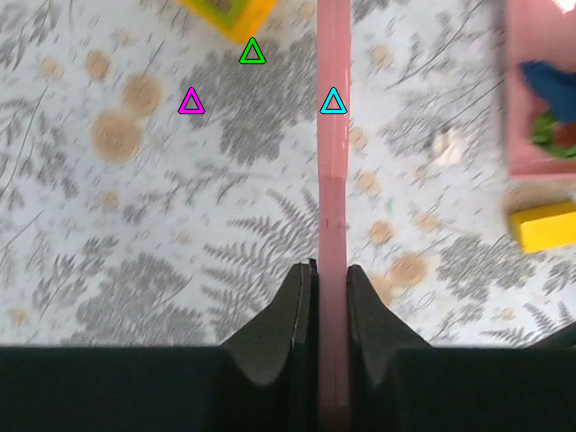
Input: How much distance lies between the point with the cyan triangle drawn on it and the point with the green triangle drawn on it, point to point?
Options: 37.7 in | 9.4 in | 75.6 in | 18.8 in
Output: 9.4 in
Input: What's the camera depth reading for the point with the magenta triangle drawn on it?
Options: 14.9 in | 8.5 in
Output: 14.9 in
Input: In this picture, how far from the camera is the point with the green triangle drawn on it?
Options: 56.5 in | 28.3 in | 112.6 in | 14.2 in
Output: 14.2 in
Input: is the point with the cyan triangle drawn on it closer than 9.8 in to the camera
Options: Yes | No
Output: Yes
